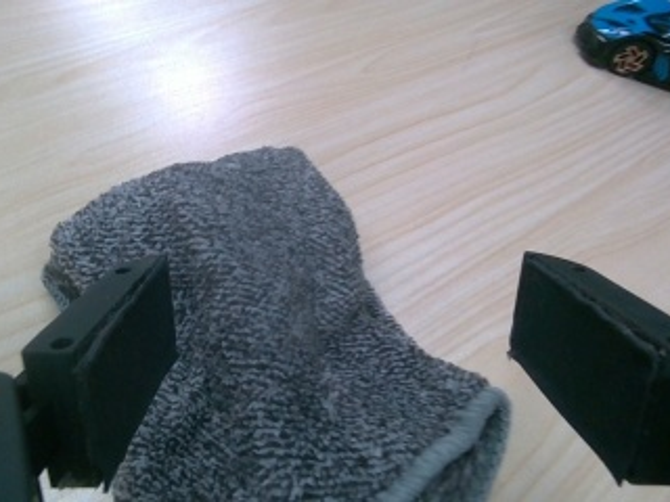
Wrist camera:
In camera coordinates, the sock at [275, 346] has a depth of 11.6cm.
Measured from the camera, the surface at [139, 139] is 20.8cm away.
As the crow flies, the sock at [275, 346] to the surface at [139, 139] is 14.3cm.
